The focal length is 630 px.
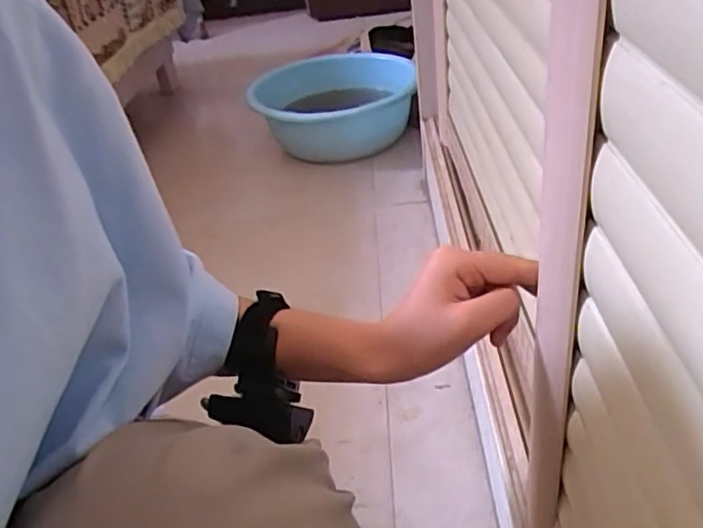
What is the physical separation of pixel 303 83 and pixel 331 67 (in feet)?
0.281

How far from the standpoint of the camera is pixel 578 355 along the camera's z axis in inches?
13.14

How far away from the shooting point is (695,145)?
0.177 meters

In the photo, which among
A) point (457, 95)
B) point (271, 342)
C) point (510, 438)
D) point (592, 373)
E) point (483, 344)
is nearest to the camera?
point (592, 373)

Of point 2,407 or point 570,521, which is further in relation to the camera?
point 570,521

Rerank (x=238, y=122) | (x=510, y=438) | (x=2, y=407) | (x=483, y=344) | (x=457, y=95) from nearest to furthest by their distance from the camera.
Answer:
(x=2, y=407), (x=510, y=438), (x=483, y=344), (x=457, y=95), (x=238, y=122)

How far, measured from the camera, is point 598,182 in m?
0.267

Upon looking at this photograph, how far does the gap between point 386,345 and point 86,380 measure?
6.60 inches

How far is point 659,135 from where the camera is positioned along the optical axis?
20.3cm

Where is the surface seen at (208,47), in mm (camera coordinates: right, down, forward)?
(-495, -749, 2194)

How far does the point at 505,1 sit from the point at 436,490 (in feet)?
1.606

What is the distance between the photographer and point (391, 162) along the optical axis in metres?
1.301

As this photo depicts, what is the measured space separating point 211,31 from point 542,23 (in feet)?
6.607

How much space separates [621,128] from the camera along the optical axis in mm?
239

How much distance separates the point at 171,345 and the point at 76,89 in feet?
0.433

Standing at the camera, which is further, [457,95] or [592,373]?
[457,95]

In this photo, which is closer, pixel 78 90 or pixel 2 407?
pixel 2 407

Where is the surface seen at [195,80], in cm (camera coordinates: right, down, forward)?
(-49.5, -58.2, 201.6)

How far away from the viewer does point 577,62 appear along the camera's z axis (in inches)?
16.12

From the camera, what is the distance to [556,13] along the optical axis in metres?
0.416

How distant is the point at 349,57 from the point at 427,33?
505 mm

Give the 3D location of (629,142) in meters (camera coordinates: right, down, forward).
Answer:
(0.105, -0.046, 0.231)

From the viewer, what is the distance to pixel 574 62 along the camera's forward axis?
16.32 inches
